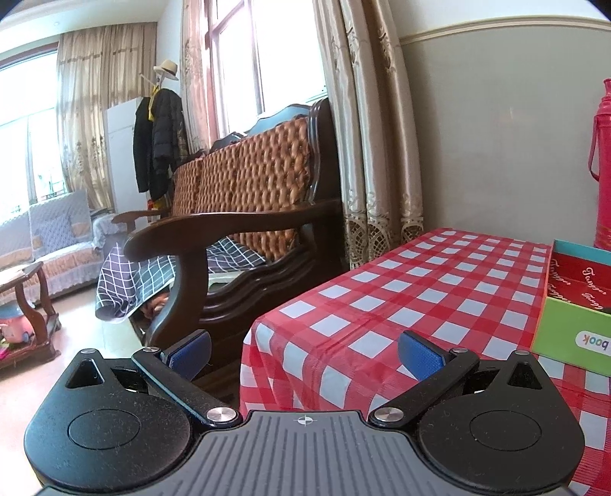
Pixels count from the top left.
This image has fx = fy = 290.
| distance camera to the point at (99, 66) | 207.2 centimetres |
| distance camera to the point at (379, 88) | 59.5 centimetres |
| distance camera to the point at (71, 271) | 173.9 centimetres |
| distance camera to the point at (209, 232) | 56.0 centimetres |
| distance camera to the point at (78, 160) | 221.5 centimetres |
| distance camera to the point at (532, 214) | 49.3 centimetres |
